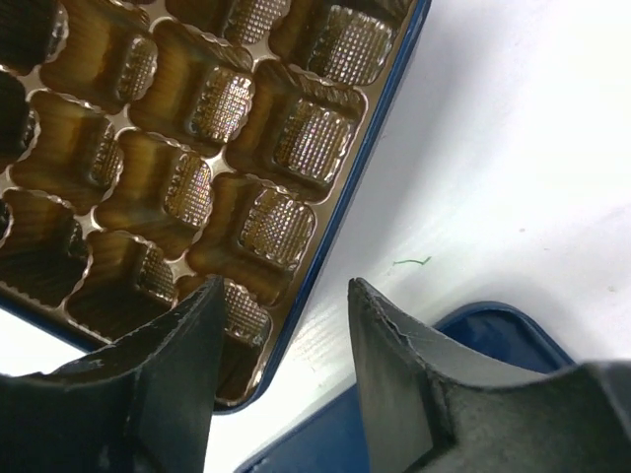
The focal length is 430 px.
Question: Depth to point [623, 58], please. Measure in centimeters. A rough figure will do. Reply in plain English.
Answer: Point [623, 58] sits 18 centimeters from the camera.

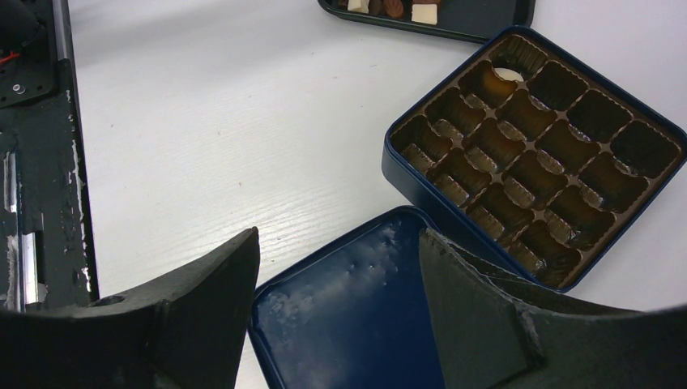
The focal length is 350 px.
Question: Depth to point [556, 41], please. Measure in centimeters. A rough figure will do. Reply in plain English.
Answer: Point [556, 41] sits 38 centimeters from the camera.

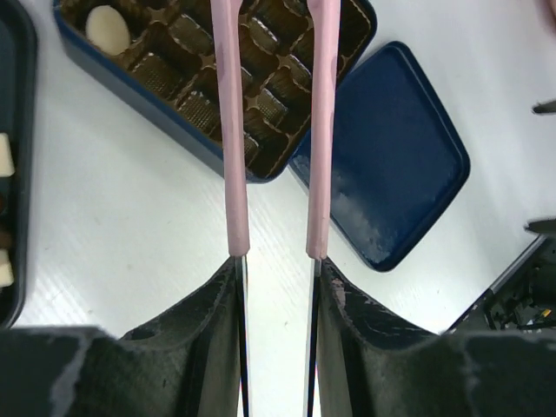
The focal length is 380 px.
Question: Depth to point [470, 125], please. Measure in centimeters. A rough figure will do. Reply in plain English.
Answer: Point [470, 125] sits 45 centimeters from the camera.

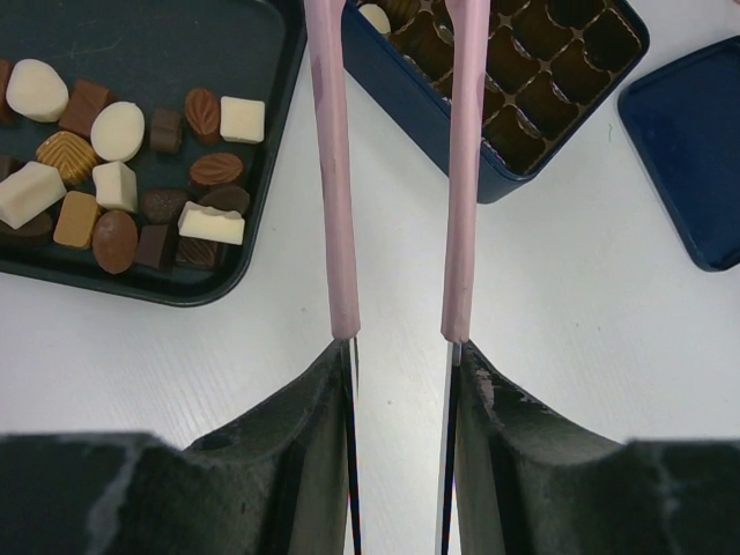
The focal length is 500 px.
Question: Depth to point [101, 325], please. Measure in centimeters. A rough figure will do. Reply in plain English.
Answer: Point [101, 325] sits 31 centimeters from the camera.

